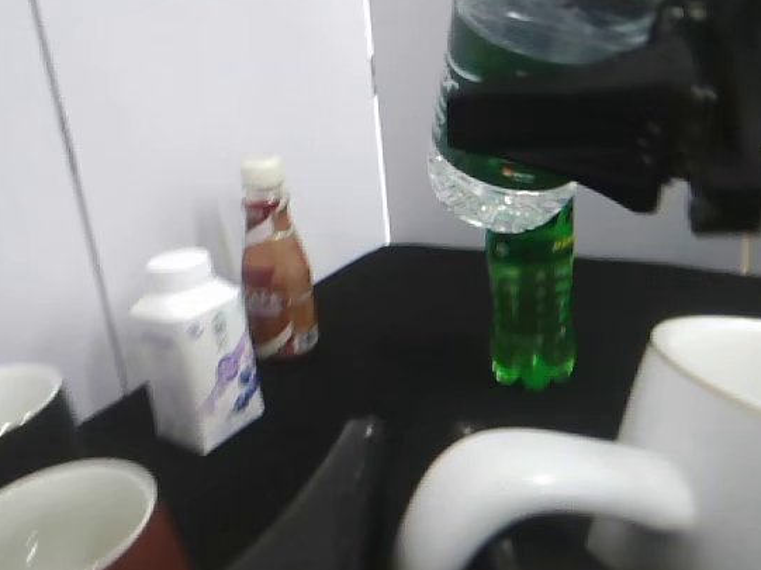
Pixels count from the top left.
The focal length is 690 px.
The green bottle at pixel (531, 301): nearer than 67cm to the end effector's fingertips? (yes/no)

yes

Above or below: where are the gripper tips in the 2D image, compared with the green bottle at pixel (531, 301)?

below

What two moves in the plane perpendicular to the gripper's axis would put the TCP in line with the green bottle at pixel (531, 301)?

right: 8.7cm; down: 10.6cm

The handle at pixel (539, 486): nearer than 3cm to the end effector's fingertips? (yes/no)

no

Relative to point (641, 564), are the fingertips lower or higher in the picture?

higher

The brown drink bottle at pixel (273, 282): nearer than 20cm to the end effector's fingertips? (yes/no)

no

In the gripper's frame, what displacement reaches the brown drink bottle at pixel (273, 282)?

left: 10.4cm; down: 11.7cm; forward: 41.0cm

